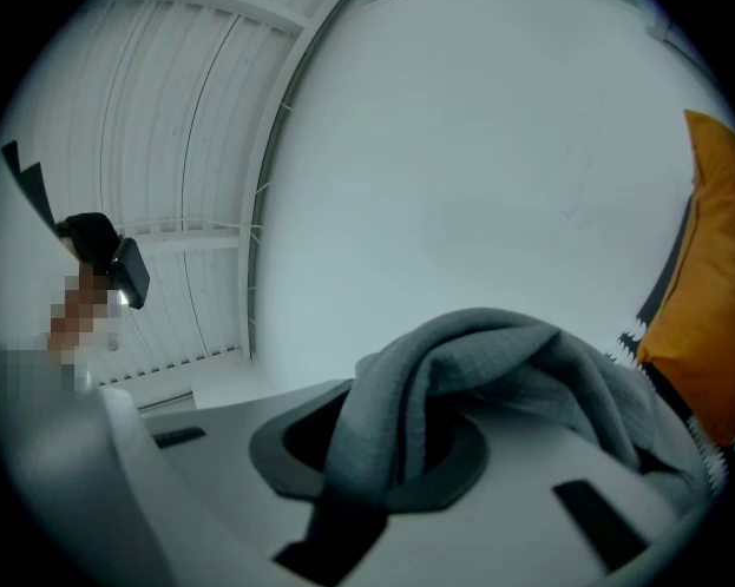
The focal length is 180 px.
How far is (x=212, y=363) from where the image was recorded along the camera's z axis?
177.0 centimetres

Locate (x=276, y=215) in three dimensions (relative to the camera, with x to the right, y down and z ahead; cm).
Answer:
(-60.4, -52.1, 105.7)

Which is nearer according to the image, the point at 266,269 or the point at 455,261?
the point at 455,261

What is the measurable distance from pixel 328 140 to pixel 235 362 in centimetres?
255.0

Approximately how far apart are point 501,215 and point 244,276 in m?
1.839

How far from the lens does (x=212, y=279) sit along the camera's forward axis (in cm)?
136.9

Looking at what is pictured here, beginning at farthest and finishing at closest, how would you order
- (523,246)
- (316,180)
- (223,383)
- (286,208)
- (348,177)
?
(223,383) → (286,208) → (316,180) → (348,177) → (523,246)

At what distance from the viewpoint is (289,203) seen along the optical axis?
3.035 ft

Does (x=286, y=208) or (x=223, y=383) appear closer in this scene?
(x=286, y=208)

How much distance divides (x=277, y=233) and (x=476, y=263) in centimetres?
113.8

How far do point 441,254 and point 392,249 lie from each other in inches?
6.21

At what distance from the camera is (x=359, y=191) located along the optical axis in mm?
586

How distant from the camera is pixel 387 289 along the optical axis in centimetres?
57.4

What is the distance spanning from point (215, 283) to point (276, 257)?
0.896 metres

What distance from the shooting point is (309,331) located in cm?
95.2

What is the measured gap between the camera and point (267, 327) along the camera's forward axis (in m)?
1.458

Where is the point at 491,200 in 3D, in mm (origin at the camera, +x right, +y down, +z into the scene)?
(283, -213, 331)

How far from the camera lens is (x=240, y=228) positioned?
3.979 ft

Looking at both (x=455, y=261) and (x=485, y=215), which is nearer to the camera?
(x=485, y=215)

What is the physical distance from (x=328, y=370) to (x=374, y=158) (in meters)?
0.971

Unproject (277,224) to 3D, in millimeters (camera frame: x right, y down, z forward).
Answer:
(-587, -451, 1056)

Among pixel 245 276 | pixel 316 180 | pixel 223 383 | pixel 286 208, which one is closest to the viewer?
pixel 316 180

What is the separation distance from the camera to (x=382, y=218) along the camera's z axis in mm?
542
